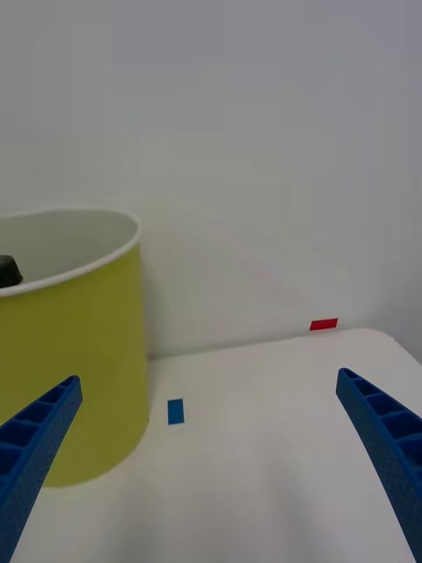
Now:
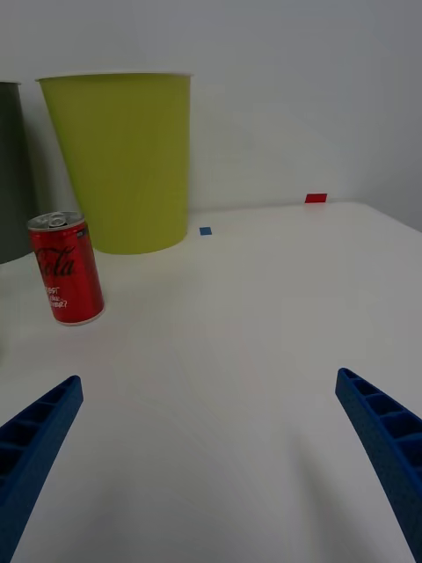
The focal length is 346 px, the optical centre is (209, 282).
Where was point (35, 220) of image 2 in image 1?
out of view
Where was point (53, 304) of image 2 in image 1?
out of view
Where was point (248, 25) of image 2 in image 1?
[227, 132]
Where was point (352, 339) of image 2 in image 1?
out of view
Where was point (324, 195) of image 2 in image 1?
[334, 321]
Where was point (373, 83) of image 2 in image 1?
[399, 192]
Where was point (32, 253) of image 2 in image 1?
out of view
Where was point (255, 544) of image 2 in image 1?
out of view
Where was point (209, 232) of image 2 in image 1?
[180, 413]
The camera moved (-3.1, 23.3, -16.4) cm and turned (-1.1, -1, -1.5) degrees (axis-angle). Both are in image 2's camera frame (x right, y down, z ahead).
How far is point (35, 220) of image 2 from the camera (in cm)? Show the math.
Same point in image 1: out of view, so can't triangulate
Depth ~ 32.6 cm
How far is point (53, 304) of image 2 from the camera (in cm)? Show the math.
Same point in image 1: out of view, so can't triangulate
Depth ~ 34.3 cm
